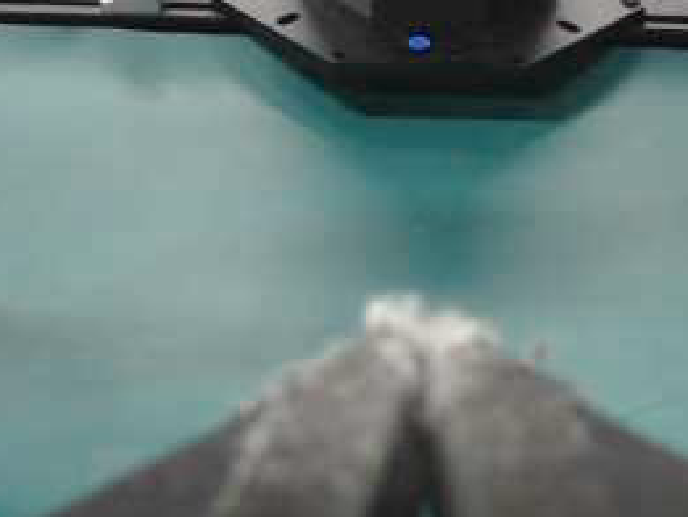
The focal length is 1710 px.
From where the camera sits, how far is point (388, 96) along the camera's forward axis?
2.189ft

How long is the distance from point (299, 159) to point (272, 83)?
5.6 cm

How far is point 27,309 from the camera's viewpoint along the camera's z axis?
0.57 m

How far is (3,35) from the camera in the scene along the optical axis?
715mm

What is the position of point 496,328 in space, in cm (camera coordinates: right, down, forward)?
(5.0, 2.3, 55.5)

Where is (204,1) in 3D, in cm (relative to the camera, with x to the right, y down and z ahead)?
(-5.7, -10.5, 70.6)

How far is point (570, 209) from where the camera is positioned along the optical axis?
61.2 centimetres

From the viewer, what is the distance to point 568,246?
0.59 meters

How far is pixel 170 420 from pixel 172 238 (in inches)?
3.79

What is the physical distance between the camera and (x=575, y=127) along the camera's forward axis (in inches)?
25.87

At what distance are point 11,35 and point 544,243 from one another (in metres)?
0.25

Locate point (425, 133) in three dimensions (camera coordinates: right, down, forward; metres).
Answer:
(0.031, -0.048, 0.653)

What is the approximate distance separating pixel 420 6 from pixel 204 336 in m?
0.17

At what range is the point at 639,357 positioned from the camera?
0.54 metres

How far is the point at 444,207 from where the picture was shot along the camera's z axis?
2.014ft

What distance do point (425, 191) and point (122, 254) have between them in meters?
0.11

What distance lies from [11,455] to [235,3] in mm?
241

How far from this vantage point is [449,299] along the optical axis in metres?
0.57
